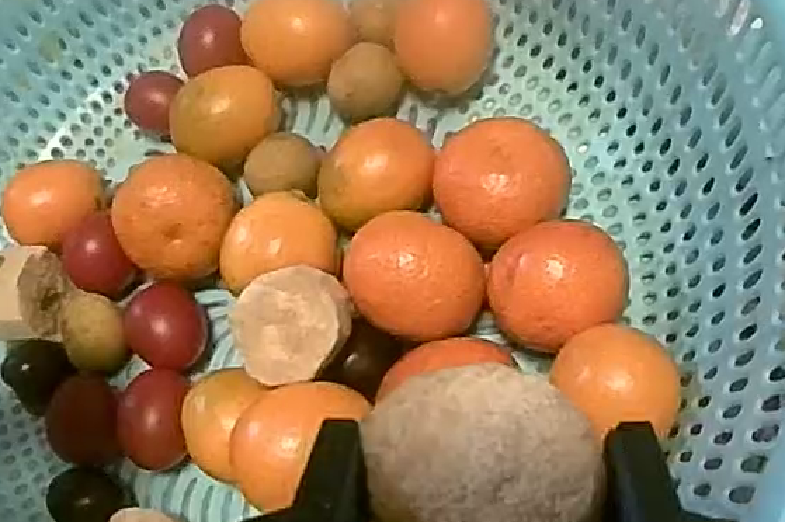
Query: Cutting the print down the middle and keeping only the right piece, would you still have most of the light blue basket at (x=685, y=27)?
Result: yes
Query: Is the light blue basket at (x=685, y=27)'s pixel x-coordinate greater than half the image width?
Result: yes
